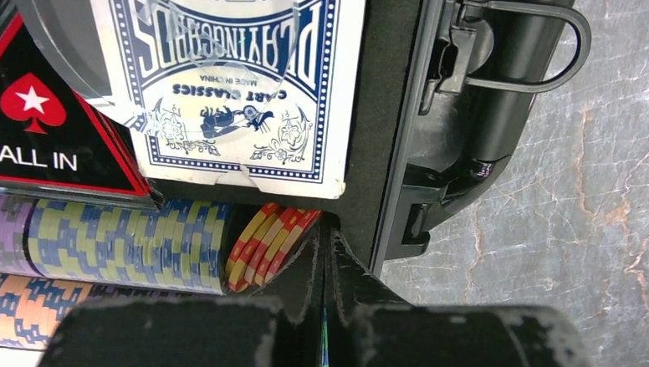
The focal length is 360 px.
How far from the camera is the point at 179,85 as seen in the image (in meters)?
0.097

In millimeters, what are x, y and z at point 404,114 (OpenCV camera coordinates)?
(24, -20, 108)

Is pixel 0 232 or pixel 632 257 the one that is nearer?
pixel 0 232

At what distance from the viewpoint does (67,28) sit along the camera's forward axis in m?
0.089

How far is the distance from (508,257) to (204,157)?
7.01 inches

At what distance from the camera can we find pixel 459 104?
15.8cm

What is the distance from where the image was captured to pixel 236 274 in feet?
0.416

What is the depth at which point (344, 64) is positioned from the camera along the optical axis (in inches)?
3.72

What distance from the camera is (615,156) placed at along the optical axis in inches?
6.59

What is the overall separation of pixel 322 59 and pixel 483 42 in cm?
6.2

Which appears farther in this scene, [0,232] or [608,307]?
[608,307]

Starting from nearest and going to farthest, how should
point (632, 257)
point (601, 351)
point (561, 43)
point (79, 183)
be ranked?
point (79, 183) < point (561, 43) < point (632, 257) < point (601, 351)

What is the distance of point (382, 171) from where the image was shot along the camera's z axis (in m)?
0.119

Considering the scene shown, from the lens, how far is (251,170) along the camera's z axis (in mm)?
113

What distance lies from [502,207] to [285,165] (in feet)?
0.427

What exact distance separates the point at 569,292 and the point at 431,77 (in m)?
0.192

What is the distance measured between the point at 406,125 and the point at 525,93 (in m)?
0.052

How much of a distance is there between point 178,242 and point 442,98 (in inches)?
4.76

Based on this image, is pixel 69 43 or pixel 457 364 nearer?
pixel 457 364

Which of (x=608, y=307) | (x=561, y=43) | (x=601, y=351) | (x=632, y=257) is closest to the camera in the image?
(x=561, y=43)

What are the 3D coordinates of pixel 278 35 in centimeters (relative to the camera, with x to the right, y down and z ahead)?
(-1.1, -3.6, 8.8)

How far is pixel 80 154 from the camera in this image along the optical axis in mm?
110

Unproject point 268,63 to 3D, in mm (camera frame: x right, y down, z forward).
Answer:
(-14, -30, 92)
